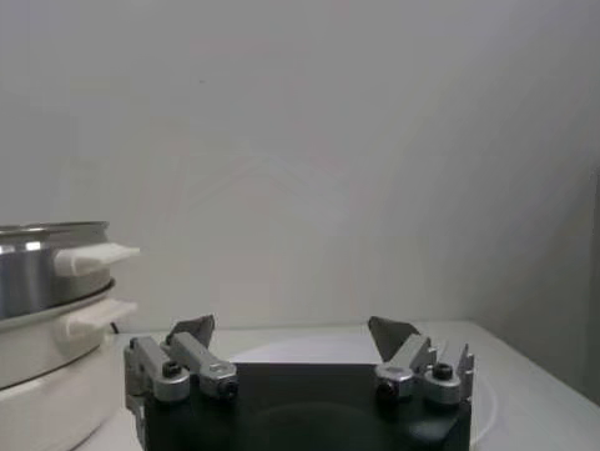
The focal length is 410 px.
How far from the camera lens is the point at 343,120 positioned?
0.742 metres

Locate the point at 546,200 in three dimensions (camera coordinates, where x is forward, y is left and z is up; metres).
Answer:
(0.762, -0.444, 0.045)

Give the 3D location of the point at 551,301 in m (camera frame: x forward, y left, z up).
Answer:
(0.780, -0.464, -0.141)

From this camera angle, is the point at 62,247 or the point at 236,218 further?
the point at 236,218

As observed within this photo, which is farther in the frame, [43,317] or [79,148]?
[79,148]

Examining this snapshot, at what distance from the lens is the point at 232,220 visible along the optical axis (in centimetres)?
75.2

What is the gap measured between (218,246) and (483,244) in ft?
1.594

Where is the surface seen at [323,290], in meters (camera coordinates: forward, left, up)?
(0.765, -0.043, -0.121)

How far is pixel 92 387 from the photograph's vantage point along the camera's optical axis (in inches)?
15.56

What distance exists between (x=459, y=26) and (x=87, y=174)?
72.6cm

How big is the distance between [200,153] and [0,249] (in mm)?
460

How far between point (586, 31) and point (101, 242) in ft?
2.793

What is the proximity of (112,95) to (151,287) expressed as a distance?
36.7cm

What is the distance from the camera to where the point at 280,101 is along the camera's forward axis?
2.423ft

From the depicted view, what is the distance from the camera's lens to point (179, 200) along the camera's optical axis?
0.750 m

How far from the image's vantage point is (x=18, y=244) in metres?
0.328

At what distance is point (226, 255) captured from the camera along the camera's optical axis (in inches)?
29.78

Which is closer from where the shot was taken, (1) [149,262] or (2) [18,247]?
(2) [18,247]

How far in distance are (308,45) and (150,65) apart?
29.2 cm

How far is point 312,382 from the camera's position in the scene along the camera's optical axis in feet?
0.514

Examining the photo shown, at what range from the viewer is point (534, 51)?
2.424 feet
